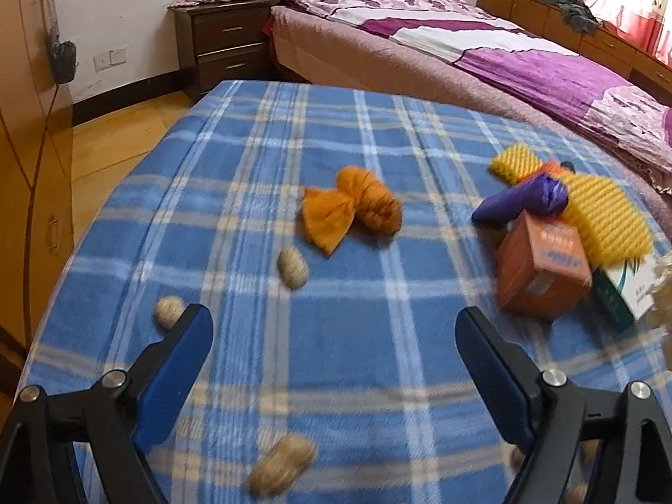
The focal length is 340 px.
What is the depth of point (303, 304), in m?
0.181
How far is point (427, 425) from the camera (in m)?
0.135
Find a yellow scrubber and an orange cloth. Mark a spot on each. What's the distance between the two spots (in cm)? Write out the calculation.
Yellow scrubber: at (613, 233), depth ≈ 17.4 cm
Orange cloth: at (359, 196), depth ≈ 21.9 cm
Gap across the image ≈ 17.7 cm
Depth gap = 21.9 − 17.4 = 4.5 cm
Total distance = √(gap across the image² + depth gap²) = √(17.7² + 4.5²) = 18.3 cm
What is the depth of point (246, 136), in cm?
30.0
